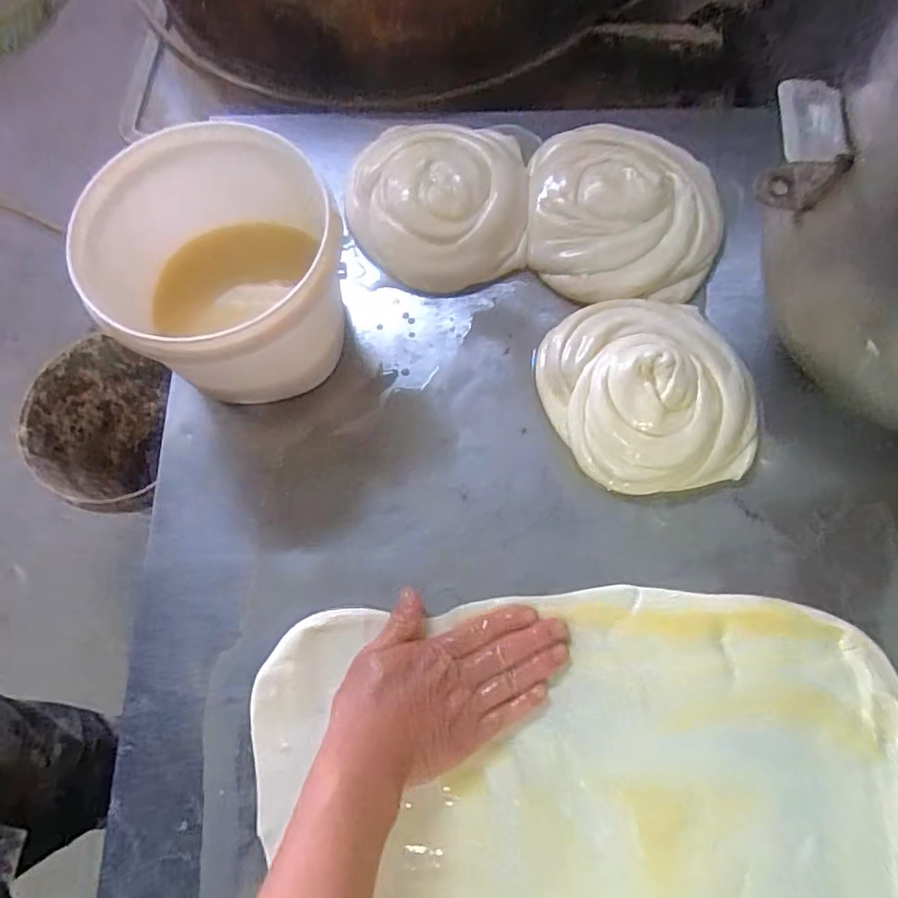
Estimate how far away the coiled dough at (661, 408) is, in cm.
52.9
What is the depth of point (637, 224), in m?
0.578
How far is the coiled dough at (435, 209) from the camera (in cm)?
59.9
